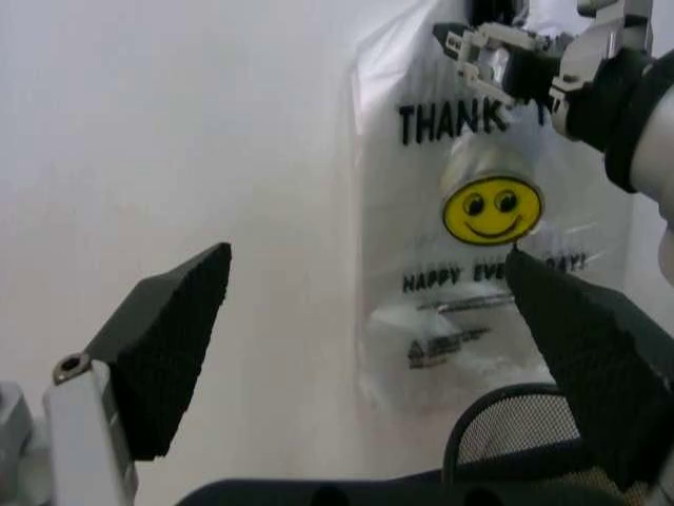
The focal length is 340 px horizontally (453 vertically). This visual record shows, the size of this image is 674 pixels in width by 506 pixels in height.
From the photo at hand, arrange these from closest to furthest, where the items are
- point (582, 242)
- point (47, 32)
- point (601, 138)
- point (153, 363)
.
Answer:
point (153, 363), point (601, 138), point (47, 32), point (582, 242)

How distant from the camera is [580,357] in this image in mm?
88

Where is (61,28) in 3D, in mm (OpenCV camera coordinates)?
(-248, -155, 309)

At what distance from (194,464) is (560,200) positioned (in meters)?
0.507

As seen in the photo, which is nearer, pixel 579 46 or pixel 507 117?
pixel 579 46

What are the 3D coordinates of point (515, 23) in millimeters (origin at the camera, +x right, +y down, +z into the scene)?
(186, -177, 345)

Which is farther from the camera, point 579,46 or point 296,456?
point 296,456

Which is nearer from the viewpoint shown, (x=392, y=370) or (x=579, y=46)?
(x=579, y=46)

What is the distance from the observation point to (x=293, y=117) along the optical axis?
14.24 inches

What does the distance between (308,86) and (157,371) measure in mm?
315

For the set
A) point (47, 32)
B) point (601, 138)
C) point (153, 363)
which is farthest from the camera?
point (47, 32)

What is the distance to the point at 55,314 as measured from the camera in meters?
0.367

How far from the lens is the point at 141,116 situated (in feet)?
1.106

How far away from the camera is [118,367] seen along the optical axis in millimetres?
72

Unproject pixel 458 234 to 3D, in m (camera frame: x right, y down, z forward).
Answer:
(0.145, -0.018, 0.394)

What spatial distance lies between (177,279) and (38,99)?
1.128 feet

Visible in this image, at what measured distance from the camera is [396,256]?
1.253 feet

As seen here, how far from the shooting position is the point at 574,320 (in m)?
0.090

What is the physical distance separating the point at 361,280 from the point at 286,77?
0.180 meters

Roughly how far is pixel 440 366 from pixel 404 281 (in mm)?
95

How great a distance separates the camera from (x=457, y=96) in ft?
1.188

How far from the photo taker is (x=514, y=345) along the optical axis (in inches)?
16.56

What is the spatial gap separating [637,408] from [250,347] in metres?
0.383
